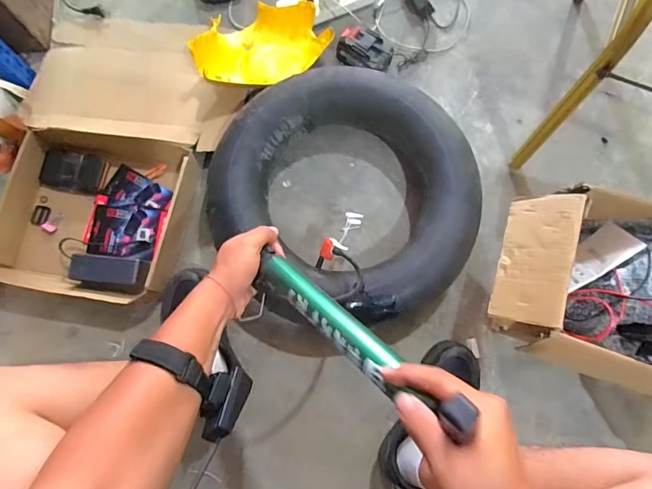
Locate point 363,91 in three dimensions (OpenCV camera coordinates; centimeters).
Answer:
(7.2, -28.7, 76.6)

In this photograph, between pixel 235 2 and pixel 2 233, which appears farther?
pixel 235 2

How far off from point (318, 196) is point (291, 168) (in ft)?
0.26

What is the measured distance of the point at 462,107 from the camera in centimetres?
89.8

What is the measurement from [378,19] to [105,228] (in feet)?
2.46

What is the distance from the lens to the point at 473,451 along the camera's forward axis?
293 millimetres

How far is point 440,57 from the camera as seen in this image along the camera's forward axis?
916 mm

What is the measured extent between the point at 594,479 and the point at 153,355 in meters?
0.45

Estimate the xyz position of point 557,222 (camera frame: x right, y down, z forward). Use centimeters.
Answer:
(35.4, -3.5, 62.4)

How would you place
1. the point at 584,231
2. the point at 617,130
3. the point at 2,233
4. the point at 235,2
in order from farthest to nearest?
the point at 235,2 > the point at 617,130 > the point at 2,233 > the point at 584,231

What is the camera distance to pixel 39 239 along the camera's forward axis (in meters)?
0.83

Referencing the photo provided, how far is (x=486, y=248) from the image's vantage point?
2.758 ft

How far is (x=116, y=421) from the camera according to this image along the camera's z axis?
34.8 cm

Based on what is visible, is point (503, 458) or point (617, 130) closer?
point (503, 458)

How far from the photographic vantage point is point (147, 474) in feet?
1.11

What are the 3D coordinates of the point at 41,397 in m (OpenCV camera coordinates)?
(-0.257, 0.138, 0.390)

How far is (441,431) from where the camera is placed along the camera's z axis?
0.998 feet

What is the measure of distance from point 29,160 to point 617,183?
1214 millimetres

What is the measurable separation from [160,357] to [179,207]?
0.46m

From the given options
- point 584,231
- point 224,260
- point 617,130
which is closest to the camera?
point 224,260

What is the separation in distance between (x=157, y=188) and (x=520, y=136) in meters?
0.79

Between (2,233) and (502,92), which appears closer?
(2,233)

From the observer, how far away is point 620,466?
0.42m
